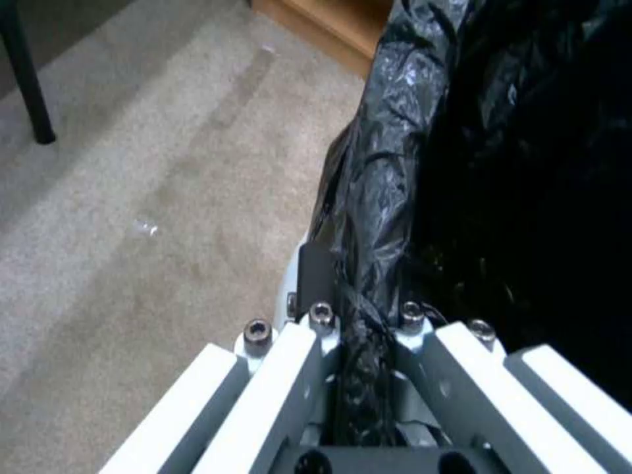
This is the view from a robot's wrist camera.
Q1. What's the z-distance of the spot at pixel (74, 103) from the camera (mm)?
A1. The spot at pixel (74, 103) sits about 599 millimetres away.

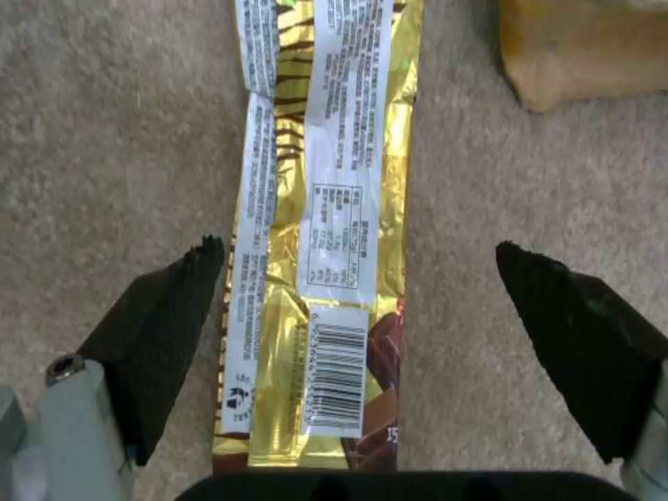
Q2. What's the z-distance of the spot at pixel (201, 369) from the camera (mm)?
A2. The spot at pixel (201, 369) sits about 146 millimetres away.

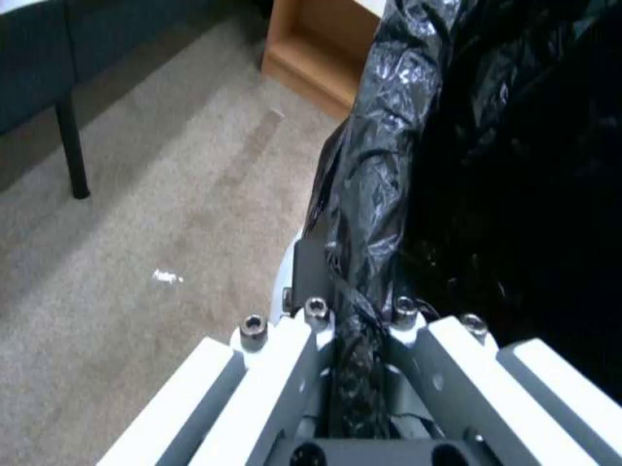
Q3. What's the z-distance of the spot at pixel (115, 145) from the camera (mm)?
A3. The spot at pixel (115, 145) sits about 697 millimetres away.

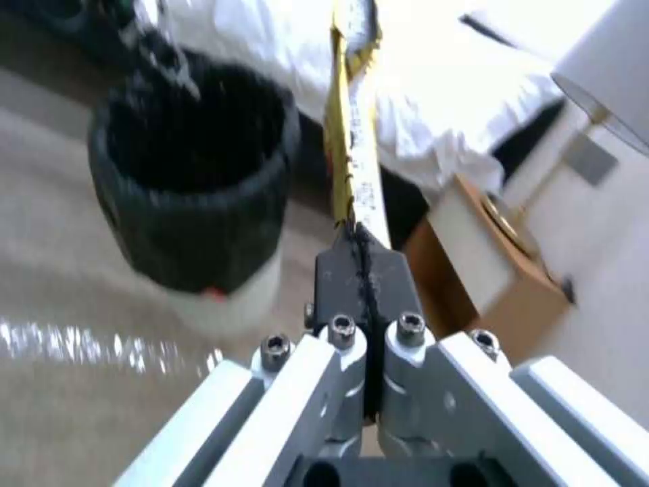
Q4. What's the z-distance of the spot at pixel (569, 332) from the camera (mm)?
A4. The spot at pixel (569, 332) sits about 1122 millimetres away.

